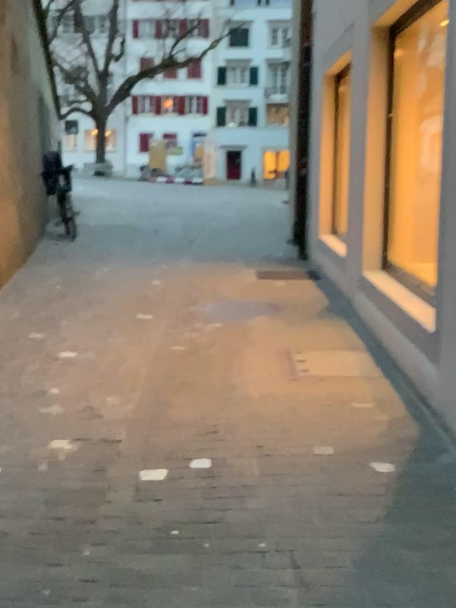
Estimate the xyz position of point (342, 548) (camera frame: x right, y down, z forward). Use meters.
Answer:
(0.35, 0.74, 2.87)

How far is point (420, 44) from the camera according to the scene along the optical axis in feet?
13.4

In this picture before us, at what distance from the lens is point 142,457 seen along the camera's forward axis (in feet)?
12.1

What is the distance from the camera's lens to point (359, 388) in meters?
4.64

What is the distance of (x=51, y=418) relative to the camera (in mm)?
4161

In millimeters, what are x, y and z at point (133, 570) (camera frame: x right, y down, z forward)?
(-274, 772, 2743)

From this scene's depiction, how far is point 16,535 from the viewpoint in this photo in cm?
295

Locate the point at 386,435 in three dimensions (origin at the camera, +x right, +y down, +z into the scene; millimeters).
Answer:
(654, 543, 3905)

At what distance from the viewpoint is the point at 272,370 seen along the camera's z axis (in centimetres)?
499

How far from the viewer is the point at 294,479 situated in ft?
11.3

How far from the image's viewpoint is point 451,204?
11.1 feet

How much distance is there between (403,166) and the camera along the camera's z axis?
432 cm
